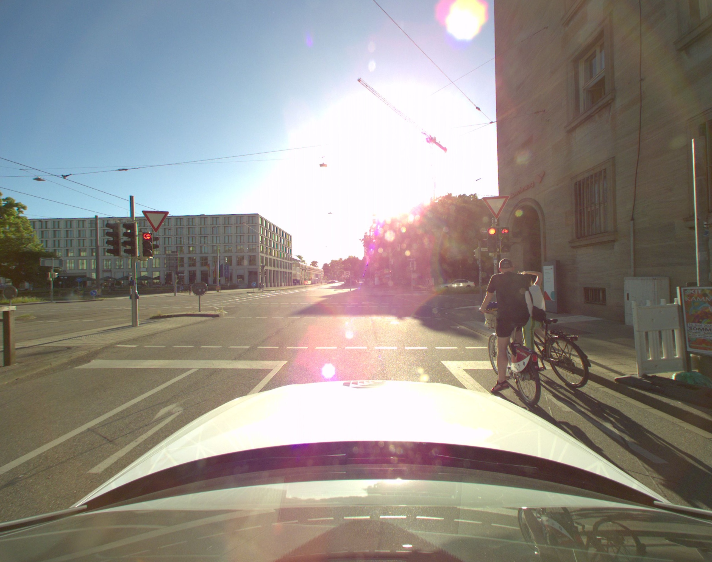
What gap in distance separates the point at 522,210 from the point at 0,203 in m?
66.9

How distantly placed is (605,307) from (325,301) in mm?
15145

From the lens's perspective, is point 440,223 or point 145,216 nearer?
point 145,216

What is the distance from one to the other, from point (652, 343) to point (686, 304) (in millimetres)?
677

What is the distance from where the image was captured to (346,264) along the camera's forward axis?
7707 centimetres

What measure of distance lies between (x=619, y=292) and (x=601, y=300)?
0.93 metres

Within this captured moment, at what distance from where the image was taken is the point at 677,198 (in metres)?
6.29

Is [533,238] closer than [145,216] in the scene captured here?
No

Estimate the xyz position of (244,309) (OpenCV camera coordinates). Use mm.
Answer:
(-6408, 1659, 14695)

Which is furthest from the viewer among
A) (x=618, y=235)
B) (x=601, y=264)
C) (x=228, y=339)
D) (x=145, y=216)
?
(x=145, y=216)

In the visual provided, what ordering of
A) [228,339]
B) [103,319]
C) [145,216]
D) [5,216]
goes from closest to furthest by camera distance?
[228,339], [145,216], [103,319], [5,216]

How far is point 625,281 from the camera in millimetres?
7239

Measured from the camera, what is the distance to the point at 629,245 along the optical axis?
24.5 feet

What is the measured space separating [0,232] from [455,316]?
61.6 metres

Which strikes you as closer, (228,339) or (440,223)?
(228,339)

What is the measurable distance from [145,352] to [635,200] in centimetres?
1291

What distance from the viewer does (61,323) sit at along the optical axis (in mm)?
10785

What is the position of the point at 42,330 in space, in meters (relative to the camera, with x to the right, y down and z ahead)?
(-11.39, 1.79, 9.53)

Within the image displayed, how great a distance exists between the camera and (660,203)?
21.7ft

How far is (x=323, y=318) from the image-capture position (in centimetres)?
1131

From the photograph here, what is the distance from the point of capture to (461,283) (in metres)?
32.5

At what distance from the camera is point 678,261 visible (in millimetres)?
6284

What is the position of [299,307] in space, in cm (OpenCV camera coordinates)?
(-360, 163, 1552)
